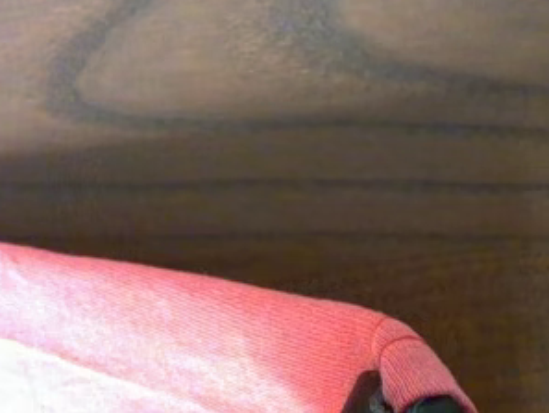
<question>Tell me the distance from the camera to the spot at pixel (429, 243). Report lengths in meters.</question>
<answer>0.184 m.</answer>
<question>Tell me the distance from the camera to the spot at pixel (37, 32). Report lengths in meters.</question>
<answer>0.242 m.</answer>
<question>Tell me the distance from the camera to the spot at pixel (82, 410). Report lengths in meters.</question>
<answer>0.212 m.</answer>
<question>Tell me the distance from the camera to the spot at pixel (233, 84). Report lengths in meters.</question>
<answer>0.210 m.</answer>
